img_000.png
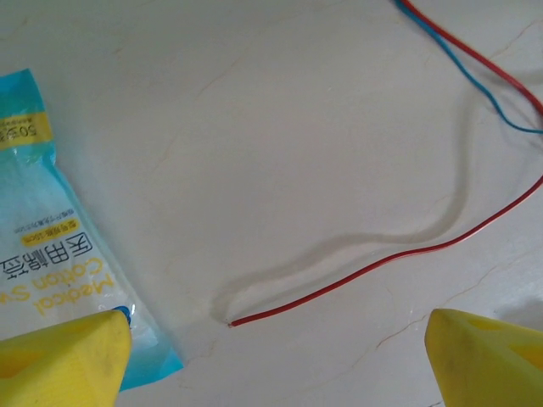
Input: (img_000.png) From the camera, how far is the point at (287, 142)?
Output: 18.6 centimeters
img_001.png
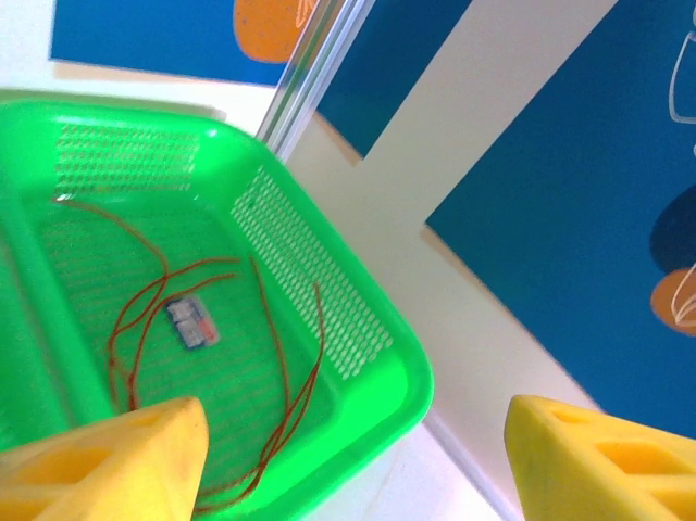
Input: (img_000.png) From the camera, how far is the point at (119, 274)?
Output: 17.8 centimeters
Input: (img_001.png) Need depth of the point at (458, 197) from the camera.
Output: 46.9 centimeters
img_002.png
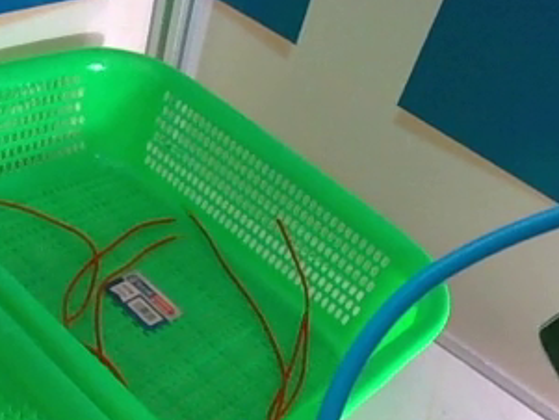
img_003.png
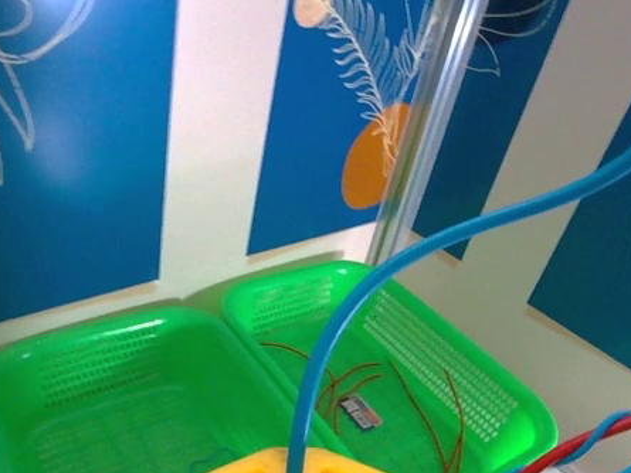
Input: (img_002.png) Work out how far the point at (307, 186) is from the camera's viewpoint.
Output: 56.9 centimeters
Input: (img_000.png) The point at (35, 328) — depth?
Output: 17.4 centimeters
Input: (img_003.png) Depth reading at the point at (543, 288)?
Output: 74.5 centimeters
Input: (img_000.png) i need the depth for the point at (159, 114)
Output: 17.4 centimeters
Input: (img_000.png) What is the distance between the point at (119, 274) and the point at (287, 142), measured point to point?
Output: 11.6 centimeters
